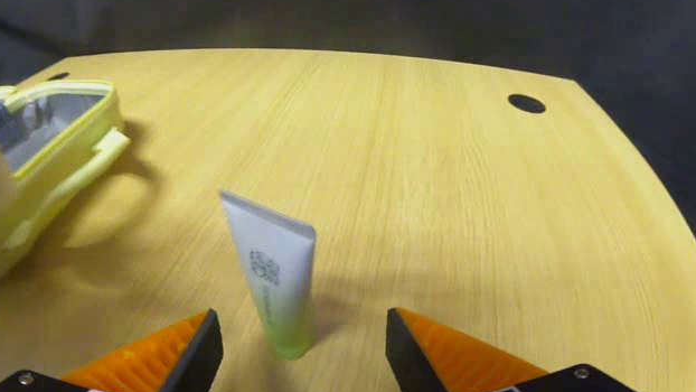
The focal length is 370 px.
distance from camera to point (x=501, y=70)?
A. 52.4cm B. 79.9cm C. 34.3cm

A.

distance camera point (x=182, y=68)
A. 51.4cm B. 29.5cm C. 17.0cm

A.

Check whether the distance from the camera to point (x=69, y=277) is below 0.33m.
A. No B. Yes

B.

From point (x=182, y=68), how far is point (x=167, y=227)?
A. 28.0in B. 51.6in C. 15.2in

C.

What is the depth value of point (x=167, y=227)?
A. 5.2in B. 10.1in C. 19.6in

B.

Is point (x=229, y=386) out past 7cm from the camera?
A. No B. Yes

B.

